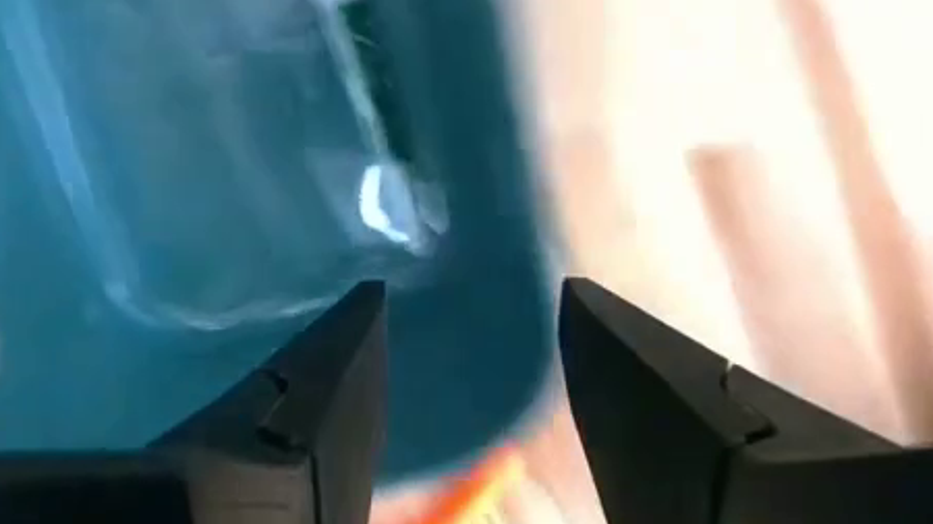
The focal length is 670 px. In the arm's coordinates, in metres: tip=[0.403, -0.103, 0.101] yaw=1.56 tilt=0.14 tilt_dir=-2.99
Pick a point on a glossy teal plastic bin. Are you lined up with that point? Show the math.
Glossy teal plastic bin: at (158, 129)
Spot straight below the gripper: (460, 182)
Offset right in the picture: about -0.093 m
Offset up in the picture: about 0.015 m
Picture right, in the arm's axes = (cos(yaw), sin(yaw)) = (cos(1.56), sin(1.56)) = (0.011, 1.000)
Picture up, in the arm's axes = (-sin(yaw), cos(yaw)) = (-1.000, 0.011)
Move = offset right * picture right + offset up * picture up = -0.093 * (0.011, 1.000) + 0.015 * (-1.000, 0.011) = (-0.016, -0.093) m
Target = tip + move = (0.403, -0.103) + (-0.016, -0.093) = (0.387, -0.196) m
Distance to move = sqrt((-0.016)^2 + (-0.093)^2) = 0.094 m
Lined up (within 0.02 m)? 0.094 >= 0.02, so no
